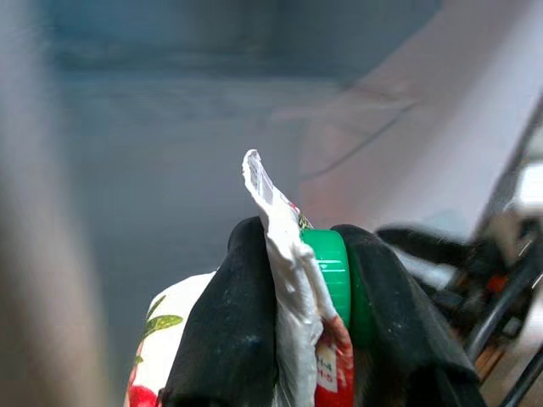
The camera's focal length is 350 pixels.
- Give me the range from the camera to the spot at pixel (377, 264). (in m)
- It's about 0.068 m away.
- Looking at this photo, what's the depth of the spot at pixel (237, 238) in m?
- Maybe 0.076 m.
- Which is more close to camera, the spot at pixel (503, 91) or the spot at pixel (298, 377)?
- The spot at pixel (298, 377) is closer.
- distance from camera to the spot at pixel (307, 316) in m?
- I'd estimate 0.063 m.
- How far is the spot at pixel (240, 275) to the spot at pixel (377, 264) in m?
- approx 0.027 m
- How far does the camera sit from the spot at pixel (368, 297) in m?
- I'd say 0.063 m.
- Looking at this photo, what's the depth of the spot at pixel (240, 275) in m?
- 0.066 m.
